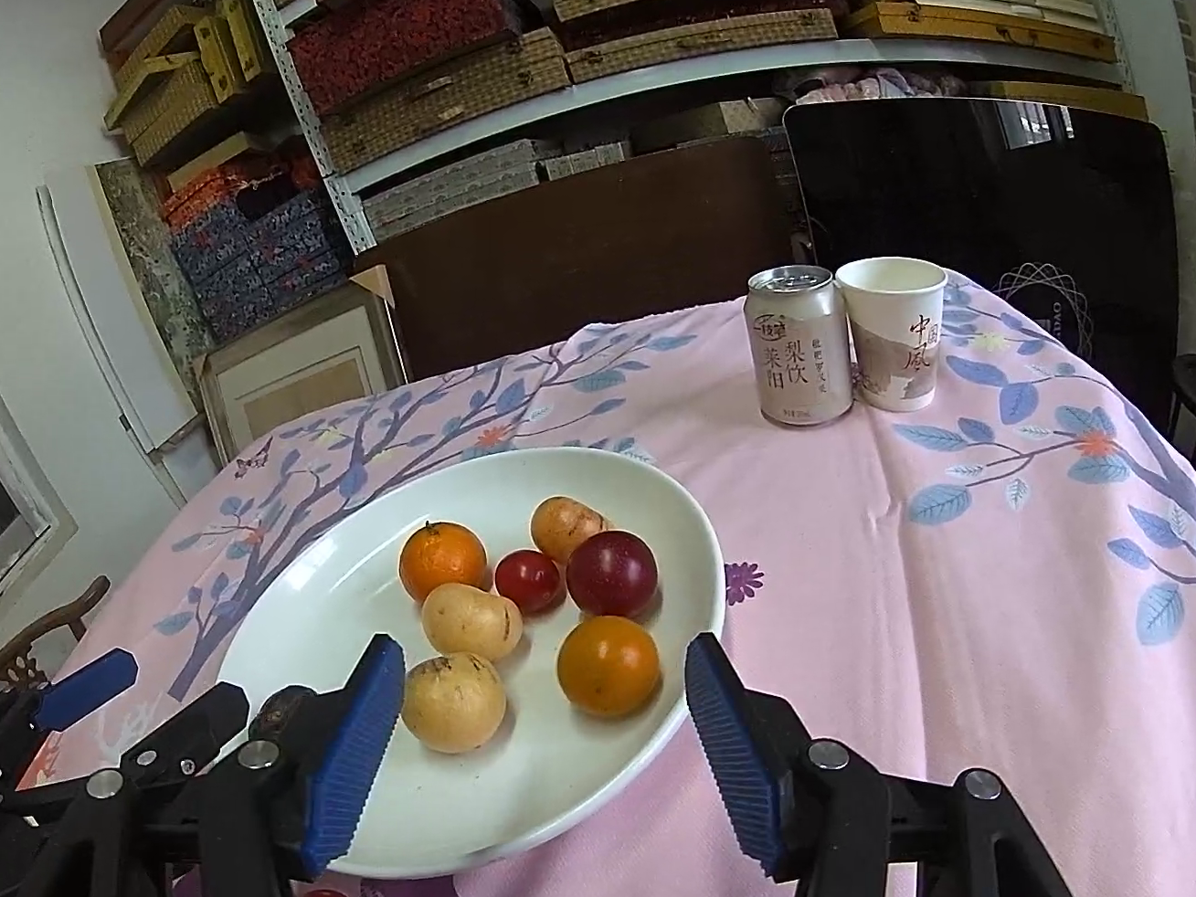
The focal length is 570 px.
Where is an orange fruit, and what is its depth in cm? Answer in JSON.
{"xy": [607, 655], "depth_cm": 19.2}
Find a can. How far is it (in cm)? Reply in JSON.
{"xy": [795, 309], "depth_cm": 28.6}
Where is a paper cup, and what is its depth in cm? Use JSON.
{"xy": [896, 297], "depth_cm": 25.3}
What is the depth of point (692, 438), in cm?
35.6
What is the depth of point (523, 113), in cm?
90.3
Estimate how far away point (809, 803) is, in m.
0.07
